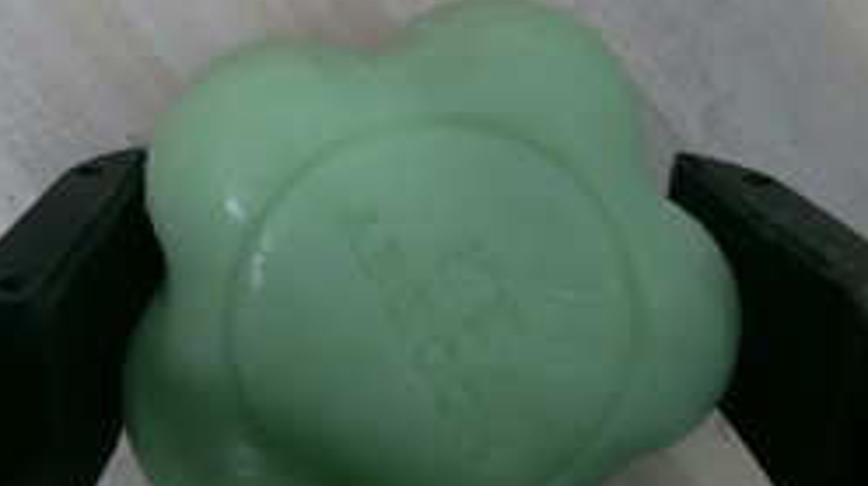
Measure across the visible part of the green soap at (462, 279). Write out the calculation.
Physical size ≈ 5.0 cm
Edges: (169, 279), (729, 279)
Apparent size = 729 - 169 = 560 px
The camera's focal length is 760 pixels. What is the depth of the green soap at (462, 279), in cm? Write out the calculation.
Distance from the camera = focal length × physical size / apparent size = 760 × 5.0 / 560 = 6.8 cm
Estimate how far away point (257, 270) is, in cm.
6.1
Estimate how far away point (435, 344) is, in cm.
7.2
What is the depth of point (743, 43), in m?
0.110
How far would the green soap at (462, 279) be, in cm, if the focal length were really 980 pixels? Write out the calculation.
Distance from the camera = focal length × physical size / apparent size = 980 × 5.0 / 560 = 8.8 cm
